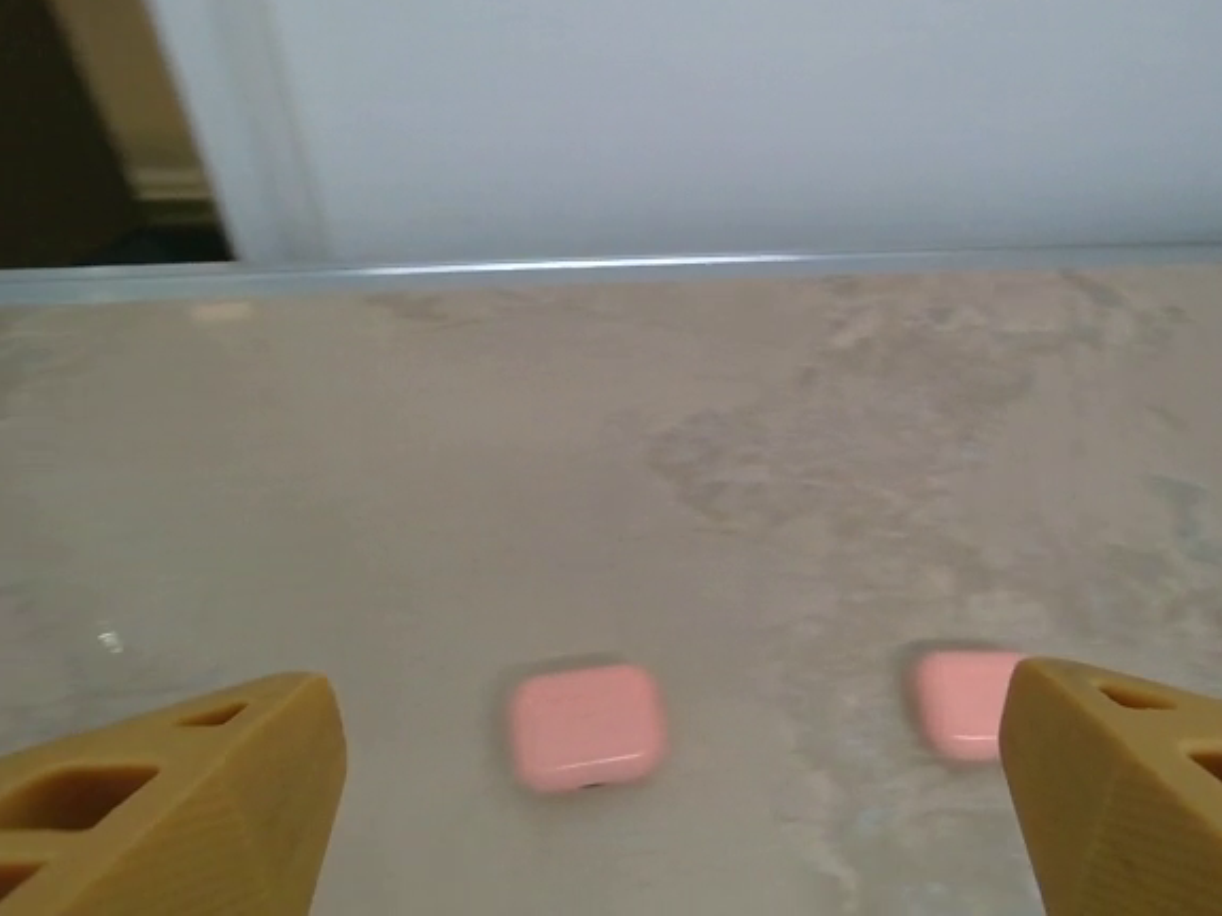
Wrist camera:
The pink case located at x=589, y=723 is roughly 5.8cm across.
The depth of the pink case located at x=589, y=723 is 31.8cm.
